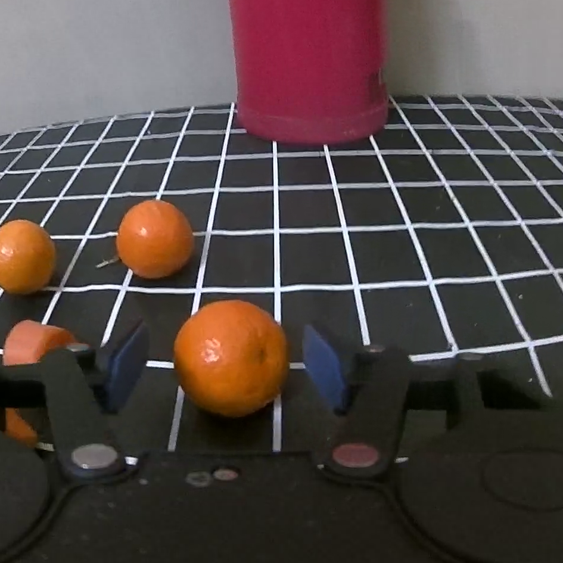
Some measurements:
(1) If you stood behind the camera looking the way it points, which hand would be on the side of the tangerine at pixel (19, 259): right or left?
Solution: left
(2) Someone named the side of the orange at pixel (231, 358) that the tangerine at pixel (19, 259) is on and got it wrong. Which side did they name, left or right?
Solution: right
